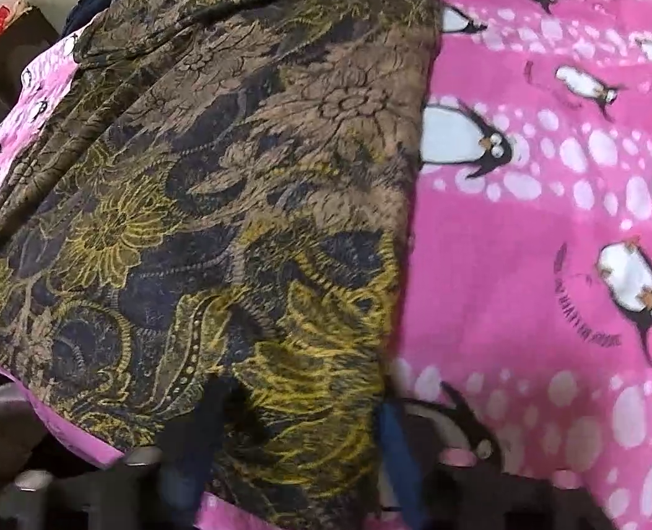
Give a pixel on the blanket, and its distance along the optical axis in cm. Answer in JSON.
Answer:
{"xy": [613, 179], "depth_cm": 14.8}

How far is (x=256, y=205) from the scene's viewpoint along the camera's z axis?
6.70 inches

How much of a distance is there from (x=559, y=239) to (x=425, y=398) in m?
0.091

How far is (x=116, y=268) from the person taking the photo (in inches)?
7.22

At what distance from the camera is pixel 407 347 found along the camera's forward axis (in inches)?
5.36

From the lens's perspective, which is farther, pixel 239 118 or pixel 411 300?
pixel 239 118

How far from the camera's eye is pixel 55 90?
1.359ft

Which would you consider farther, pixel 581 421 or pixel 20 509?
pixel 581 421

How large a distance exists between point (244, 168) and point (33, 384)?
17.8 centimetres

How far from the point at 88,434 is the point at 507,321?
7.85 inches

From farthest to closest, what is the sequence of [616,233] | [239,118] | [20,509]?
[239,118]
[616,233]
[20,509]

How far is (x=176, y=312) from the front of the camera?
0.155m

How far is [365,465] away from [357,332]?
0.047 m

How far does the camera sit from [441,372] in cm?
13.0

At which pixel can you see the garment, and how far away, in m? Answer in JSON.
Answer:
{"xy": [230, 179], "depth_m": 0.185}

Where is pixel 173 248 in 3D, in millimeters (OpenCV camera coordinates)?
(-74, -9, 175)

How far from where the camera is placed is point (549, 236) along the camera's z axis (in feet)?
0.476

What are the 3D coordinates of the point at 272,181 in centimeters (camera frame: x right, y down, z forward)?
(-2.5, -3.9, 17.4)

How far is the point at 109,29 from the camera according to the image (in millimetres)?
368
